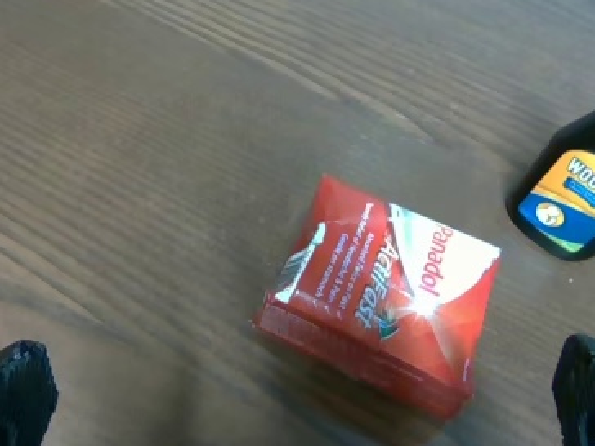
The real width of the red box is roughly 0.08 metres.
The red box lies at roughly 0.20 metres from the camera.
